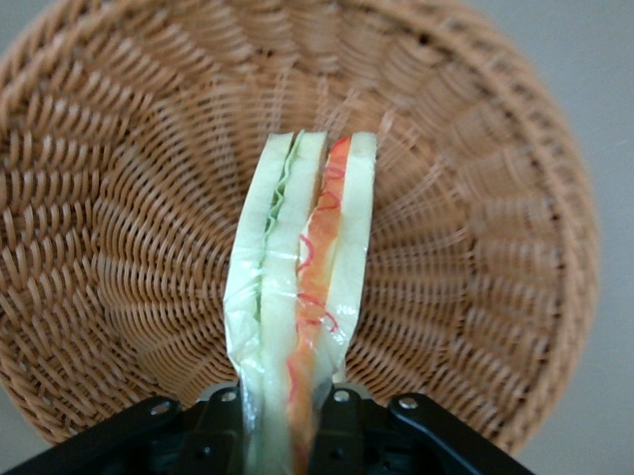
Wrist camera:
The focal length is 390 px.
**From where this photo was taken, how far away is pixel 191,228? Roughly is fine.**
That's 22 cm.

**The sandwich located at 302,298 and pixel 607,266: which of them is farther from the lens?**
Looks like pixel 607,266.

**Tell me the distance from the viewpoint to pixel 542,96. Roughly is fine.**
Its depth is about 15 cm.

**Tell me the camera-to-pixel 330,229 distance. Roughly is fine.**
Around 13 cm.

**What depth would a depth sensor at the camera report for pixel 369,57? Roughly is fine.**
The camera is 17 cm from pixel 369,57.

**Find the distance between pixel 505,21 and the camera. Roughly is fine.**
Depth: 19 cm.

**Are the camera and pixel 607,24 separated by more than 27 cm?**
no

